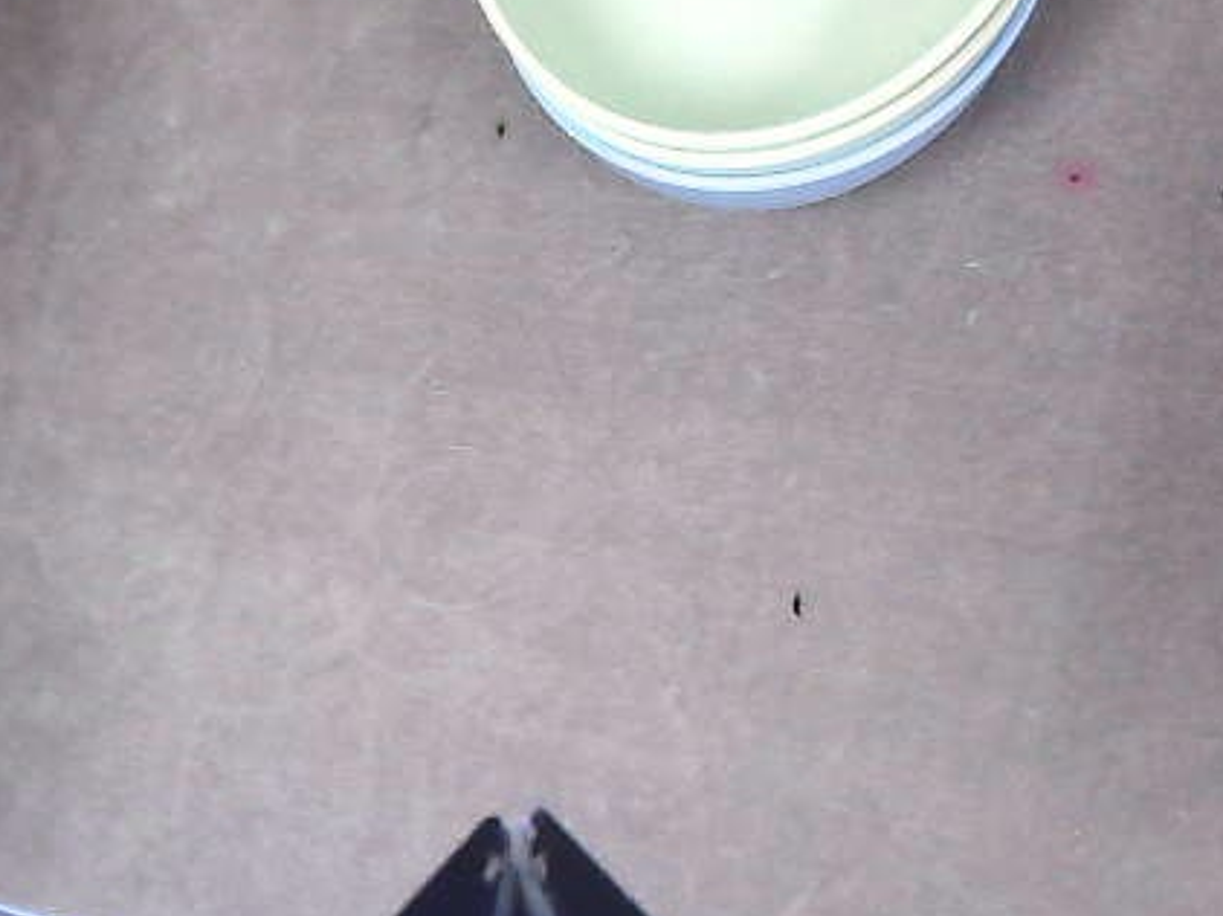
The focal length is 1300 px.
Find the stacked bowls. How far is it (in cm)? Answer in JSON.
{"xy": [757, 39], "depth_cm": 36.6}
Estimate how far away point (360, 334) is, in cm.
39.3
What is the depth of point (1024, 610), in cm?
33.6
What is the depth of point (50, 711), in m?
0.403
